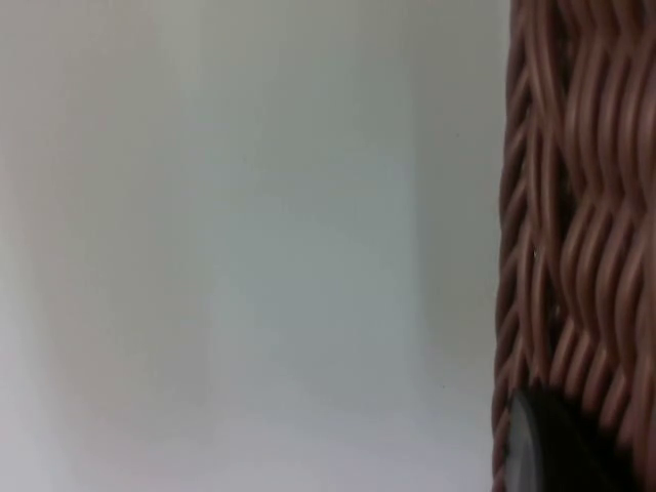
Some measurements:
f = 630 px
Roughly how far is the spot at (50, 345) from the spot at (237, 267) in the actual scene?
=> 0.074m.
Distance from camera to the spot at (346, 366) minus distance to the spot at (50, 345): what is it?
=> 0.053m.
What depth would a depth sensor at the camera report for the spot at (233, 210)?
=> 0.249m.
How far is the spot at (233, 210) located from the spot at (232, 400)?
=> 0.080m.
How far is the spot at (237, 358) from me, looking through this camera?
=> 0.261m.
How far does the spot at (237, 267) lie from the point of view of this shot?
=> 0.254m.
Distance from the spot at (232, 169) to the spot at (237, 358)?
=> 0.078m.
How far away from the viewer does the spot at (232, 400) sit?
=> 0.263m.
